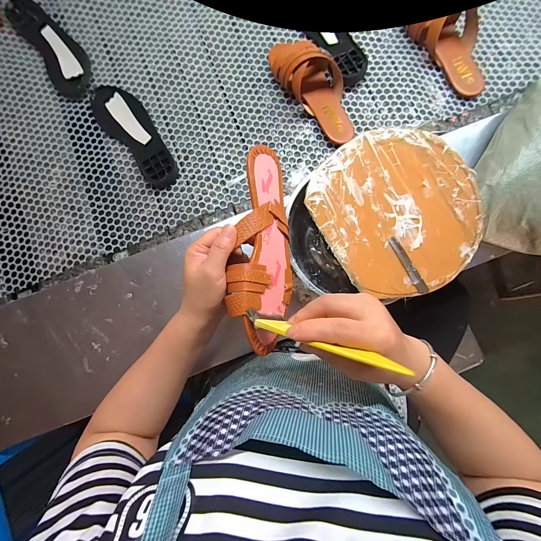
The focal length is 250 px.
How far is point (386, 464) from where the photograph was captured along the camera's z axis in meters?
0.188

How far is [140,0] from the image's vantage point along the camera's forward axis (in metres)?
0.545

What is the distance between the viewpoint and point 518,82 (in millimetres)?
483

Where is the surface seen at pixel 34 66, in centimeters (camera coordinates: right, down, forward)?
(-51.5, -44.5, 54.5)

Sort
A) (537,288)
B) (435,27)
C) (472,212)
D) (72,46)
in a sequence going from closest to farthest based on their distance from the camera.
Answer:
(472,212) → (435,27) → (72,46) → (537,288)

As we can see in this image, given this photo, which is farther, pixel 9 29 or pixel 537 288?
pixel 537 288

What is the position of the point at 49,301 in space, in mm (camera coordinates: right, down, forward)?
(-403, 56, 456)

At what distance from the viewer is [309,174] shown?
383mm

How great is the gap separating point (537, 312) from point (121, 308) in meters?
1.597

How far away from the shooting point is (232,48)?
0.520 m

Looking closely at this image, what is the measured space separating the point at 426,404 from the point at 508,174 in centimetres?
37.4

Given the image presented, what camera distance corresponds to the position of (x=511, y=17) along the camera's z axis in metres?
0.505

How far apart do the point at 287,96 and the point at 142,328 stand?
1.711ft

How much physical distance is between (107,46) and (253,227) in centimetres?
59.7

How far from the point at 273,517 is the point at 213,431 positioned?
71 millimetres

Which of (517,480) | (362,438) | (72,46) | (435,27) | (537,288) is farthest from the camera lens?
(537,288)

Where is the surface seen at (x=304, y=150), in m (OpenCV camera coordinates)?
(0.067, -0.233, 0.485)

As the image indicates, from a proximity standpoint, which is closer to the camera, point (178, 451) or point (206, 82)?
point (178, 451)

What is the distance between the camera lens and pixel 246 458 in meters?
0.194

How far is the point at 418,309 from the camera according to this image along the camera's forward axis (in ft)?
1.759

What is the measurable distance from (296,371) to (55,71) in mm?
750

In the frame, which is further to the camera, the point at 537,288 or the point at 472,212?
the point at 537,288

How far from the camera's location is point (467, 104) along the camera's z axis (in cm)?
48.4
